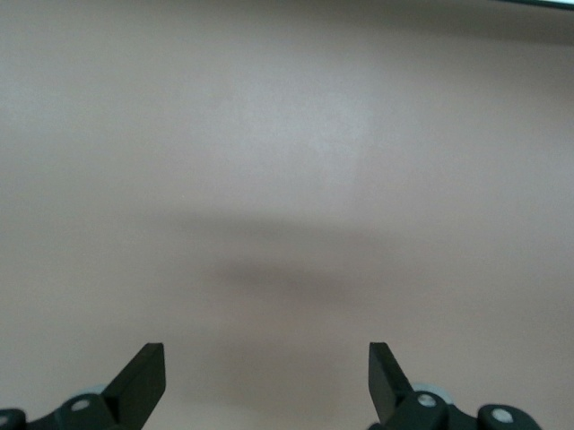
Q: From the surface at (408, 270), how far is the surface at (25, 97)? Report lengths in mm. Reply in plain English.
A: The surface at (408, 270) and the surface at (25, 97) are 668 mm apart.
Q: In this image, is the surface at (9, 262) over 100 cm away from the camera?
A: No.
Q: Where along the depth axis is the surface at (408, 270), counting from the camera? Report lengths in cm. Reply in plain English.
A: The surface at (408, 270) is at a depth of 56.9 cm.
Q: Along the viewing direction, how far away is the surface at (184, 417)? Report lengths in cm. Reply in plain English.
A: From where the picture was taken, the surface at (184, 417) is about 61.1 cm away.
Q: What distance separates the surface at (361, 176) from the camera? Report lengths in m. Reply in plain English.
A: The distance from the camera to the surface at (361, 176) is 0.549 m.
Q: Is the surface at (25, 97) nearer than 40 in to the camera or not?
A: Yes.
